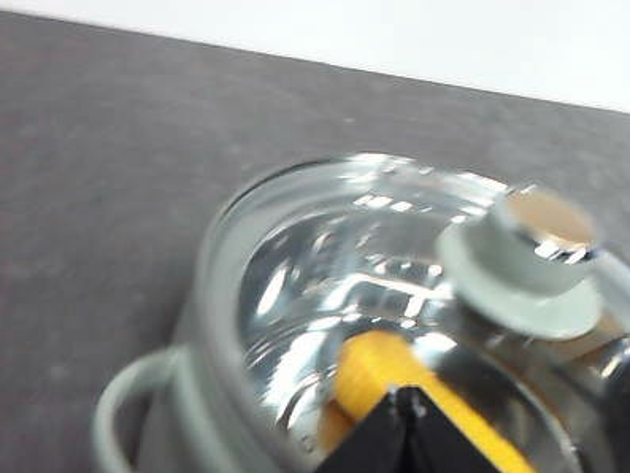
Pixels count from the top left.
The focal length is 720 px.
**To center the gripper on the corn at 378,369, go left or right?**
Left

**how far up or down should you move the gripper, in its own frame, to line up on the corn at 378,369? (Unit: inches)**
3.6 in down

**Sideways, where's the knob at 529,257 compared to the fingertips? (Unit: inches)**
1.8 in to the right

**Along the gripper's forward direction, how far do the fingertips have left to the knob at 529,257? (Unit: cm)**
12.8 cm

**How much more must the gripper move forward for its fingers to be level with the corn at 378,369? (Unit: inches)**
7.3 in

